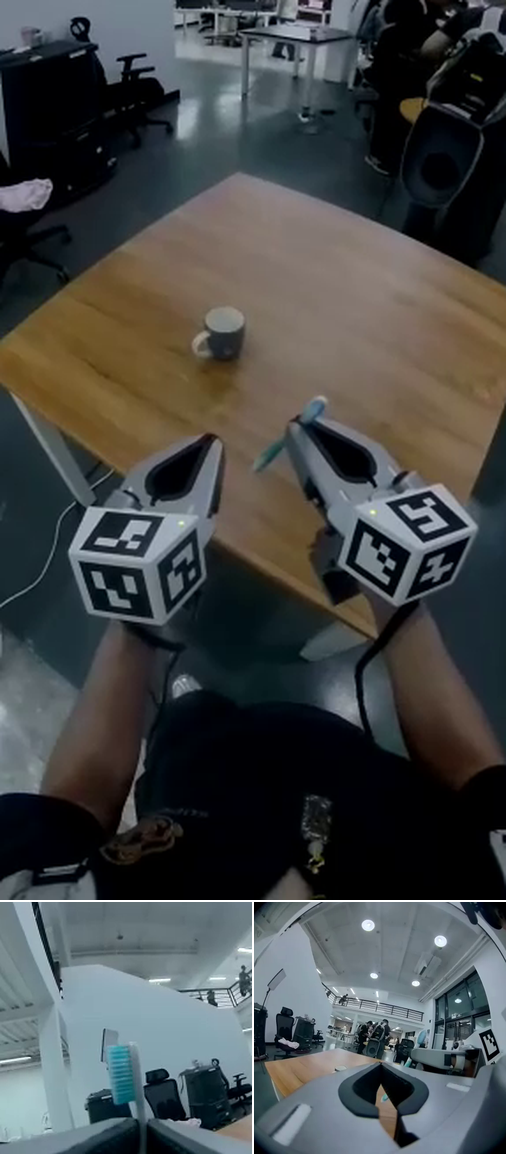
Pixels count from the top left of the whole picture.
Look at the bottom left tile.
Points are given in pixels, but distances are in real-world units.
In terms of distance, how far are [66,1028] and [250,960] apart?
8.762 metres

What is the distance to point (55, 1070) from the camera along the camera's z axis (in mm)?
2096

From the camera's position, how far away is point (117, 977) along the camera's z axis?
11.943 feet

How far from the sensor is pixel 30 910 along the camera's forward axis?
1348 mm

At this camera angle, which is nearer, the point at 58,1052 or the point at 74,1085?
the point at 58,1052

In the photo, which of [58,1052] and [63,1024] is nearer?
[58,1052]

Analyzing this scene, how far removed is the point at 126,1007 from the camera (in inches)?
134.66

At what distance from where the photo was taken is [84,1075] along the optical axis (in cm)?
287.6

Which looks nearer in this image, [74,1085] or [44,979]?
[44,979]

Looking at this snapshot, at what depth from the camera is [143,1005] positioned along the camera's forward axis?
3503mm

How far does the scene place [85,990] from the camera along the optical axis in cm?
341.2

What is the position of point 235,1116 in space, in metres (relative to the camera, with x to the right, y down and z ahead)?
(1.883, 1.553, 2.555)

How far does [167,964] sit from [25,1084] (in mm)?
7237

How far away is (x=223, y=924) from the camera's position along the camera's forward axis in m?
5.447

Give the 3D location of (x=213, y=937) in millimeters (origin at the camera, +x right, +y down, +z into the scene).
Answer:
(3408, -3611, 6150)

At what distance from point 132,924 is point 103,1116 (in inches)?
231.33

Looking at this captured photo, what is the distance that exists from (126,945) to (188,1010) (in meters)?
4.242
